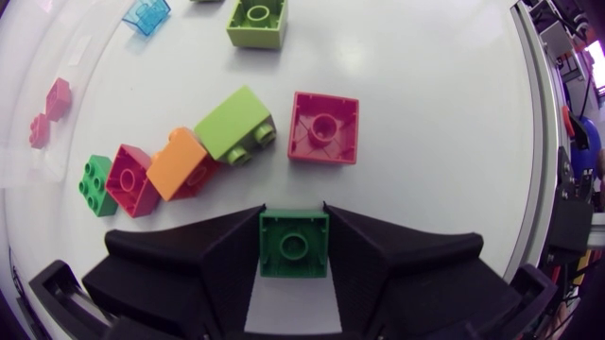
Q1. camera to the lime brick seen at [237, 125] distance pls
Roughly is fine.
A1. 89 mm.

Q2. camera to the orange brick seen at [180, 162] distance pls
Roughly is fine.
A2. 88 mm.

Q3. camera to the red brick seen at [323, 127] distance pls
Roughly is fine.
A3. 106 mm.

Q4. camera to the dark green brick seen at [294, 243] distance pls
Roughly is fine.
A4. 95 mm.

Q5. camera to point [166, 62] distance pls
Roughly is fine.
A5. 127 mm.

